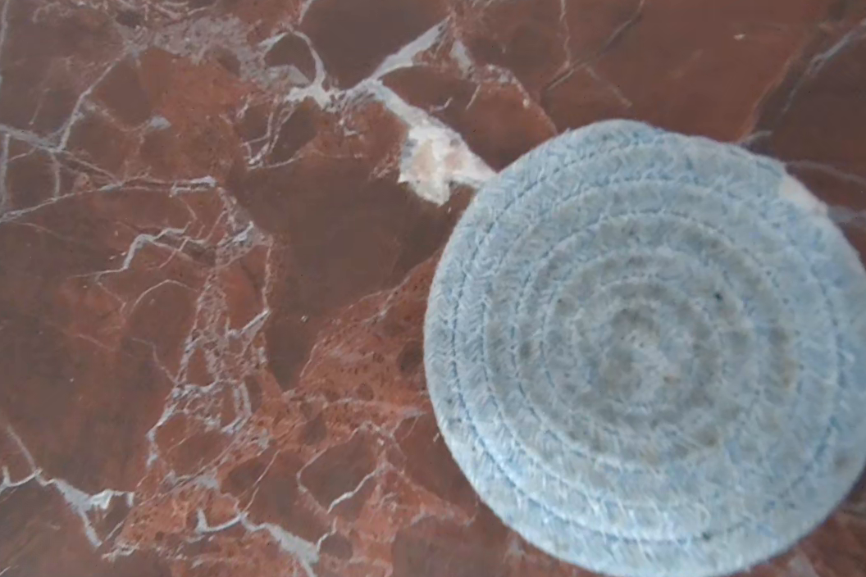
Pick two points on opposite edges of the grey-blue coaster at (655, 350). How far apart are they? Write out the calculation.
Real span ≈ 10.5 cm
Edges: (604, 575), (709, 139)
Span in the image = sqrt((709 - 604)^2 + (575 - 139)^2) = 448 px
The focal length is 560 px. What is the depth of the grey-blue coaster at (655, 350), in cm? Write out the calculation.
Distance = focal length * real span / span in the image = 560 * 10.5 / 448 = 13.1 cm
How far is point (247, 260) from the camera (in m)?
0.186
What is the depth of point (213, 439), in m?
0.184
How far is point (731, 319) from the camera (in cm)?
13.3
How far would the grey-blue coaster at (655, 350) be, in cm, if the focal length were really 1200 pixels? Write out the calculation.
Distance = focal length * real span / span in the image = 1200 * 10.5 / 448 = 28.1 cm
